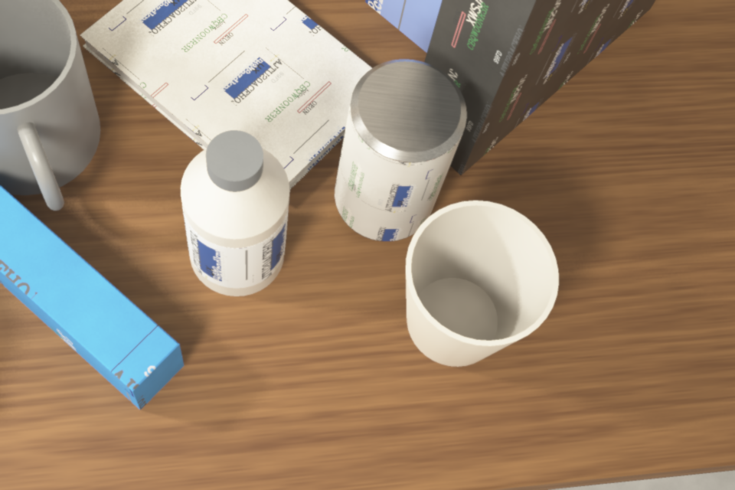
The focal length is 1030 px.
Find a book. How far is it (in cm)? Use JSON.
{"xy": [235, 72], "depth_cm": 69.5}
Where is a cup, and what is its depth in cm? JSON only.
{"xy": [477, 282], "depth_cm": 66.2}
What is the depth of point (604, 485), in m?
1.247
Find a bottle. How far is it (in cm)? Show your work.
Position in the image: (236, 214)
Edges: (184, 213), (287, 213)
Size in pixels = 287 − 184 = 103 px
True size ≈ 5.7 cm
Depth = focal length × true size / size in pixels = 1030 × 5.7 / 103 = 57.0 cm
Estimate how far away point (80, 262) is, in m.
0.598
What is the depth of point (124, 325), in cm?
58.7
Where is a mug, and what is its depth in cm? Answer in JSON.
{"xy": [49, 113], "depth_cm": 58.9}
